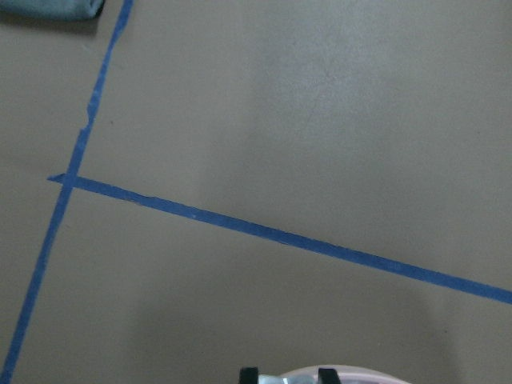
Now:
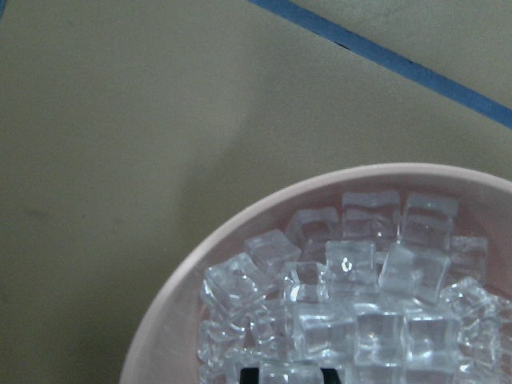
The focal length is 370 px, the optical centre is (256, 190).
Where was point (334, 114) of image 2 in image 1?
[286, 293]
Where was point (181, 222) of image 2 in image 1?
out of view
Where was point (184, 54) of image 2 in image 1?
[172, 269]
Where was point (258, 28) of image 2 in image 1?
[222, 242]
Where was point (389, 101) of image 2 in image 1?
[324, 277]
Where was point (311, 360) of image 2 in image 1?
out of view
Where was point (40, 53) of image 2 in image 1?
[72, 286]
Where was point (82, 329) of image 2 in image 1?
out of view
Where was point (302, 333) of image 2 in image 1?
out of view
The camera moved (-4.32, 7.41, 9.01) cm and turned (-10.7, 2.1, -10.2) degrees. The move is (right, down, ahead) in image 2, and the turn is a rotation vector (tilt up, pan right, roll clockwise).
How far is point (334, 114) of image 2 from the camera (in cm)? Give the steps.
Same point in image 1: (286, 293)
Lens distortion: small
With the camera's turn undone = (286, 293) rotated by (10.7, -2.1, 10.2) degrees = (260, 224)
Parallax in y = 224 - 114 = 110 px
Pixels from centre = 224 - 190 = 34 px
Depth = (focal length × move down - pixels from centre × move ahead) / parallax = (370 × 7.41 - 34 × 9.01) / 110 = (2741.7 - 306.34) / 110 = 2435.36 / 110 = 22.1 cm
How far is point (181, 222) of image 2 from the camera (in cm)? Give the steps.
Same point in image 1: out of view, so can't triangulate
Estimated depth ≈ 22.4 cm
